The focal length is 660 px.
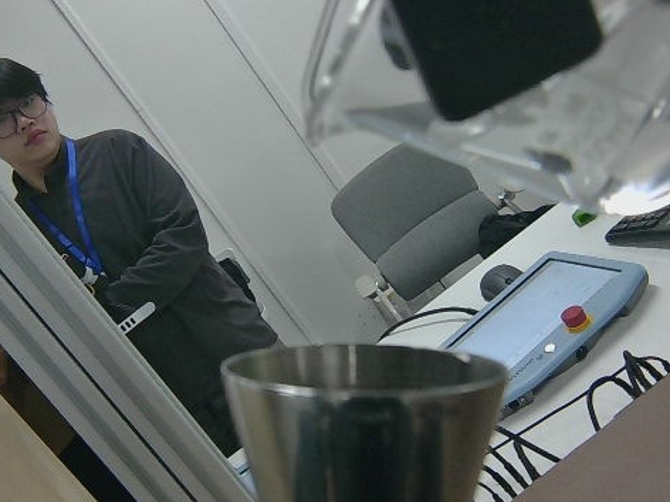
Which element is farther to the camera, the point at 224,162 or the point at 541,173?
the point at 224,162

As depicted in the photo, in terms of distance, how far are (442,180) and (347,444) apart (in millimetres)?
1963

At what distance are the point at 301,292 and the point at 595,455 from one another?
6.331 feet

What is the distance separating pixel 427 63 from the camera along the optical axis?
0.086m

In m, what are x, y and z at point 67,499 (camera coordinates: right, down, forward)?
(-0.453, 0.422, 1.099)

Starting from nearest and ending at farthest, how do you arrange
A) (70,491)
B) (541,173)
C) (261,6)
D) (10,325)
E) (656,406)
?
(541,173), (10,325), (656,406), (70,491), (261,6)

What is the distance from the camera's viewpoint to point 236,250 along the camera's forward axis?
2.384m

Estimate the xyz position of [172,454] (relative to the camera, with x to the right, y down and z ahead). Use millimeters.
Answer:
(-116, 145, 466)

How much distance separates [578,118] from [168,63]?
2.287 metres

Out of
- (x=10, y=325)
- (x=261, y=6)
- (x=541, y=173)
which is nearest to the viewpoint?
(x=541, y=173)

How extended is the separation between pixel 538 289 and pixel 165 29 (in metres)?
1.742

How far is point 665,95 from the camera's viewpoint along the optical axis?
149 millimetres

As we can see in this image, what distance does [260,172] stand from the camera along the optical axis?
237.7 centimetres

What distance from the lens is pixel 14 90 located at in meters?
1.373

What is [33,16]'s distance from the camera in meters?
2.141

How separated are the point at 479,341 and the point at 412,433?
2.675ft

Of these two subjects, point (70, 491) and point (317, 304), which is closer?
point (70, 491)

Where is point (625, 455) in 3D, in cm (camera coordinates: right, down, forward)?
(22.8, 16.1, 53.3)

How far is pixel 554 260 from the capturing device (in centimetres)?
103.9

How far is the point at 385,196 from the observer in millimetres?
2098

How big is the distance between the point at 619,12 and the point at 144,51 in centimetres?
230.7

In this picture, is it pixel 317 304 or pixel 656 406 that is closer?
pixel 656 406

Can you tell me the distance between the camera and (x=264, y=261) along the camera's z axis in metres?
2.412
